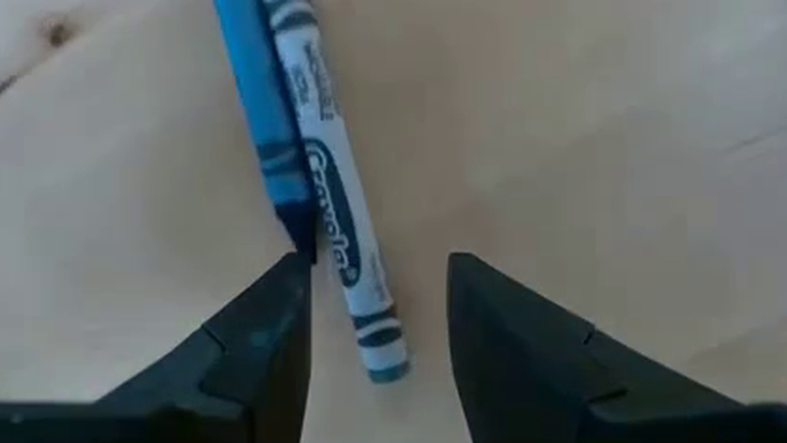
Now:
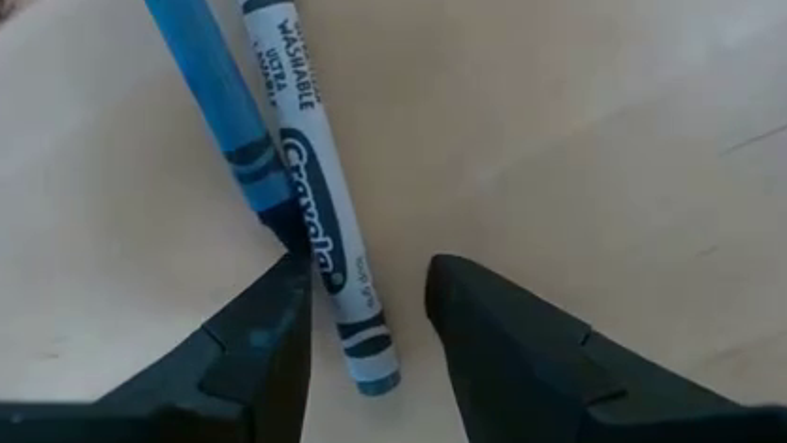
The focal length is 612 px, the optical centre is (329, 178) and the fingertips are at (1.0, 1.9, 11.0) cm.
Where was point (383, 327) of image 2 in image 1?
[393, 320]
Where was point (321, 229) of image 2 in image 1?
[337, 227]
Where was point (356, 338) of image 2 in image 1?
[369, 329]
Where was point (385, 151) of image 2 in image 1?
[396, 157]
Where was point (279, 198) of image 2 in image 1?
[298, 196]
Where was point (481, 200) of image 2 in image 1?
[482, 202]
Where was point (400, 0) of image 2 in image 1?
[408, 24]
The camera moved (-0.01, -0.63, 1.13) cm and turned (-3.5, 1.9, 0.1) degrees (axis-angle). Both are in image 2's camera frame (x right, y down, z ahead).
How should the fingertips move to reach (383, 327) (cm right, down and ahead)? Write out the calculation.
In image 1: (393, 320)
Lens distortion: small
Corrected for the turn = (393, 320) rotated by (3.5, -1.9, -0.1) degrees = (372, 281)
Parallax in y = 281 − 327 = -46 px
Pixels from centre = 281 − 178 = 103 px
Depth = (focal length × move down − pixels from centre × move ahead) / parallax = (612 × (-0.63) − 103 × 1.13) / (-46) = (-385.56 − 116.39) / (-46) = -501.95 / (-46) = 10.9 cm
Right of the camera = (x − centre x) × depth / focal length = (383 − 329) × 10.9 / 612 = 1.0 cm
Down from the camera = (y − centre y) × depth / focal length = (327 − 178) × 10.9 / 612 = 2.7 cm
From the fingertips = (right, down, depth) − fingertips = (1.0, 2.7, 10.9) − (1.0, 1.9, 11.0) = (0.0, 0.8, -0.1) cm
Between the fingers? yes
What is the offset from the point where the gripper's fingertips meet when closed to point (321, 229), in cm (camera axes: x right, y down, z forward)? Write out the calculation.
In image 1: (337, 227)
Lens distortion: small
Corrected for the turn = (337, 227) rotated by (3.5, -1.9, -0.1) degrees = (317, 190)
Parallax in y = 190 − 229 = -39 px
Pixels from centre = 190 − 178 = 12 px
Depth = (focal length × move down − pixels from centre × move ahead) / parallax = (612 × (-0.63) − 12 × 1.13) / (-39) = (-385.56 − 13.56) / (-39) = -399.12 / (-39) = 10.2 cm
Right of the camera = (x − centre x) × depth / focal length = (321 − 329) × 10.2 / 612 = -0.1 cm
Down from the camera = (y − centre y) × depth / focal length = (229 − 178) × 10.2 / 612 = 0.8 cm
From the fingertips = (right, down, depth) − fingertips = (-0.1, 0.8, 10.2) − (1.0, 1.9, 11.0) = (-1.1, -1.1, -0.8) cm
Between the fingers? maybe
